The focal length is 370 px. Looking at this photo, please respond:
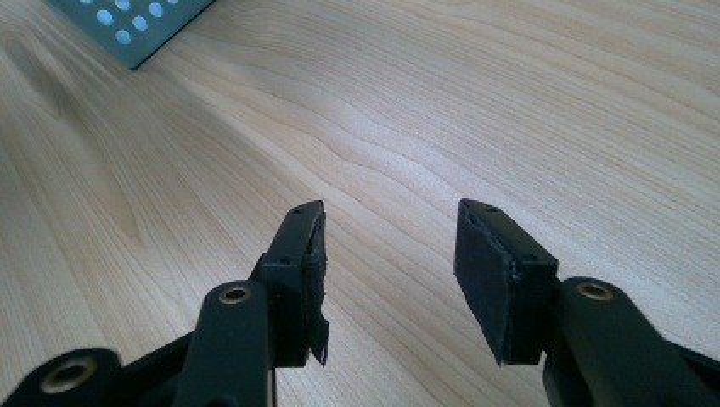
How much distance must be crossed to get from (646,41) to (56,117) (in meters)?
0.38

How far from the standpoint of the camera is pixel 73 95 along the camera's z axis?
276 mm

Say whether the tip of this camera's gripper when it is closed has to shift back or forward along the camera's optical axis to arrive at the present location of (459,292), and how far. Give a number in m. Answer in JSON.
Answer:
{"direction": "forward", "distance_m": 0.039}

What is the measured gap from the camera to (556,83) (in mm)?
186

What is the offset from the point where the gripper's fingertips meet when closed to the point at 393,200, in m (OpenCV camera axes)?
(0.007, -0.008, 0.064)

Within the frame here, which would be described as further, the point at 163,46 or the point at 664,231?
the point at 163,46

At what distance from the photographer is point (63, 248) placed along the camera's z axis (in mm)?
211

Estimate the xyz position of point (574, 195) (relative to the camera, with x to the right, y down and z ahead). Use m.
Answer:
(0.093, -0.003, 0.159)

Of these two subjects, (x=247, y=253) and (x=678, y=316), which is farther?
(x=247, y=253)

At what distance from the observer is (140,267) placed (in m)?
0.19

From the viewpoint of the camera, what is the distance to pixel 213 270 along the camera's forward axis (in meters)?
0.18

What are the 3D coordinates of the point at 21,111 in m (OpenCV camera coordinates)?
(-0.261, -0.071, 0.283)

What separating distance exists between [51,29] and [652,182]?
0.46m

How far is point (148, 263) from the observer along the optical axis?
19.2cm

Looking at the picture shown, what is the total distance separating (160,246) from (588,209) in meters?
0.21

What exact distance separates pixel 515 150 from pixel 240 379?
0.530ft

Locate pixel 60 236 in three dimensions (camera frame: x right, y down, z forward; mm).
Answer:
(-176, 20, 216)

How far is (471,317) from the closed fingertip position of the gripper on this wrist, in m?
0.06

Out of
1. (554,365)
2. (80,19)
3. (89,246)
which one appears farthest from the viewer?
(80,19)

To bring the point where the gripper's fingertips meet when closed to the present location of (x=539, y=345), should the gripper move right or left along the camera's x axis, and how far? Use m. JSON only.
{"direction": "right", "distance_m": 0.027}

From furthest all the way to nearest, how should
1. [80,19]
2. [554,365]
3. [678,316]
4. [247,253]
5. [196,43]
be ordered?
[196,43] > [80,19] > [247,253] > [678,316] > [554,365]

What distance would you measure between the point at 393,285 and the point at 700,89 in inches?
6.55

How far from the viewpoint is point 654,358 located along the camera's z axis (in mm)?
52

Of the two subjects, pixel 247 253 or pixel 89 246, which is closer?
pixel 247 253

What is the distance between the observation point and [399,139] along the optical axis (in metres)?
0.19

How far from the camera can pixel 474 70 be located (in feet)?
0.66

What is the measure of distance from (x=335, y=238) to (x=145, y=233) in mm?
110
